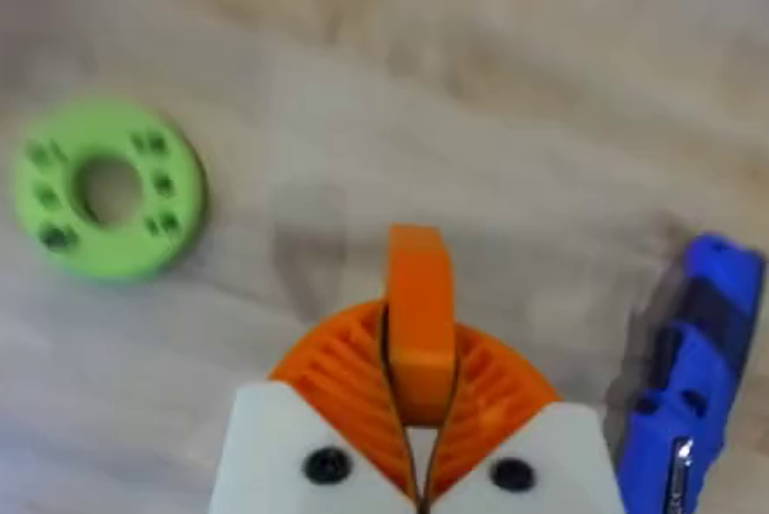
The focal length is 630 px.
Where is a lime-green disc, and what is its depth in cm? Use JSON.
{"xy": [101, 128], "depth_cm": 31.2}
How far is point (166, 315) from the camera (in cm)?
34.4
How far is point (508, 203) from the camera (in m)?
0.357
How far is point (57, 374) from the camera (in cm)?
34.0
